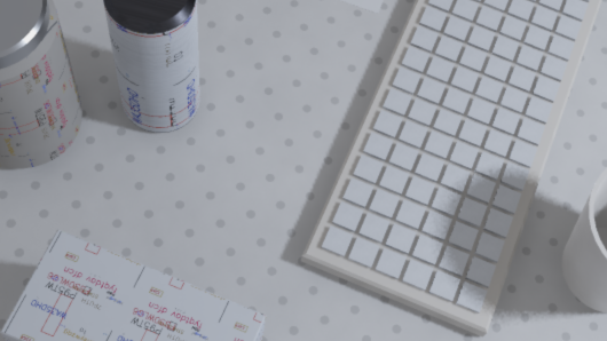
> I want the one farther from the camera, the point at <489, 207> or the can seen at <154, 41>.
My answer is the point at <489, 207>.
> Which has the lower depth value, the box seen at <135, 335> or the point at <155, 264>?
The box seen at <135, 335>, by the look of it.
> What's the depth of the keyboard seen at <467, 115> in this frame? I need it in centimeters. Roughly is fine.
The camera is 69 centimetres from the keyboard seen at <467, 115>.
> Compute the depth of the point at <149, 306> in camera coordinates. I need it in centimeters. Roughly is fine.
It's 56 centimetres away.
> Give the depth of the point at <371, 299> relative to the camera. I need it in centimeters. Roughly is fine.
I'd estimate 65 centimetres.
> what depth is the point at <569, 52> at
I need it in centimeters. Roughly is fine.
It's about 72 centimetres away.
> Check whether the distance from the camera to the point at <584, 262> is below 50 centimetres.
No.
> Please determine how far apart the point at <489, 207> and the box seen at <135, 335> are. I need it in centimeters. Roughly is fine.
Straight line: 26 centimetres.
